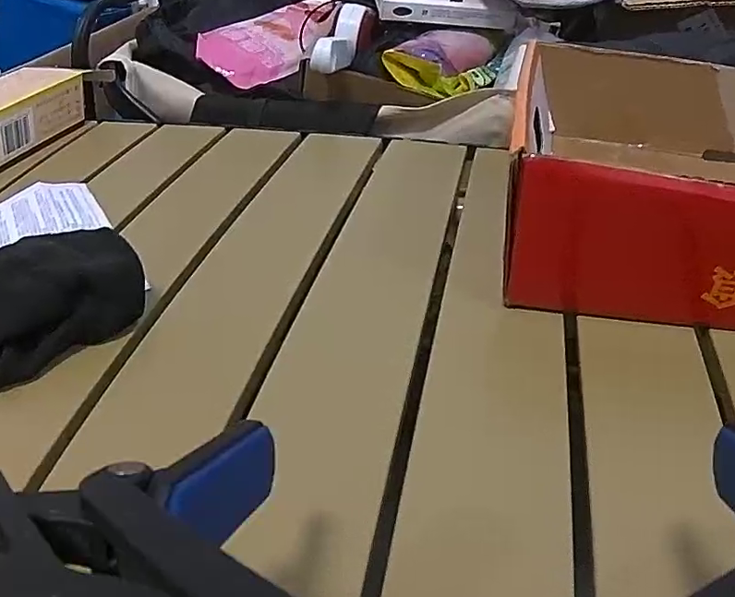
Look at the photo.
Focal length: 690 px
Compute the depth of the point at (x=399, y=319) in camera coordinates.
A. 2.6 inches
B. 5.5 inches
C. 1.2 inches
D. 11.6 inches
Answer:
D. 11.6 inches
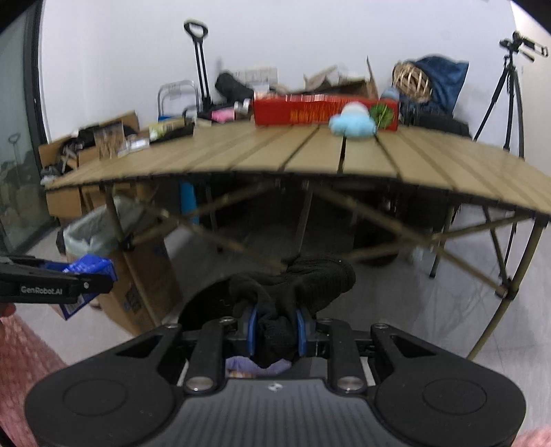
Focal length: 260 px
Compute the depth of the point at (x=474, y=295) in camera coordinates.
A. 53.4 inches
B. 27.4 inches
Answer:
B. 27.4 inches
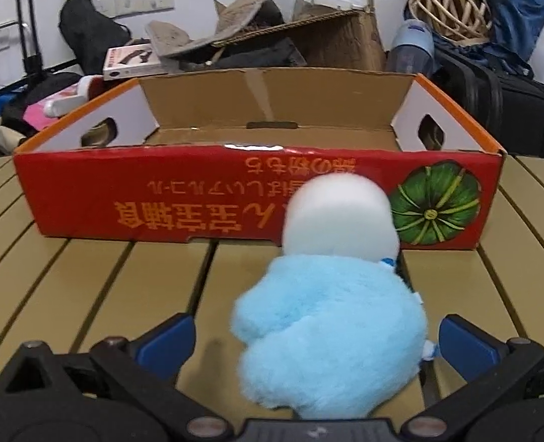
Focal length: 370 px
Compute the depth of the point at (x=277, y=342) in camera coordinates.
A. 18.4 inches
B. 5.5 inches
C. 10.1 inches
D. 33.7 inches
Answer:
B. 5.5 inches
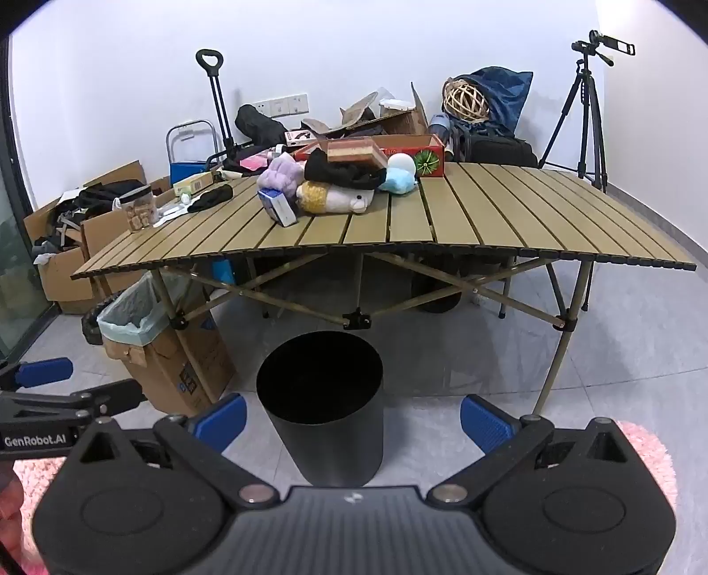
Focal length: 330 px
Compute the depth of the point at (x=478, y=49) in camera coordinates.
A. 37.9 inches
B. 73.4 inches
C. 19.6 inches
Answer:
A. 37.9 inches
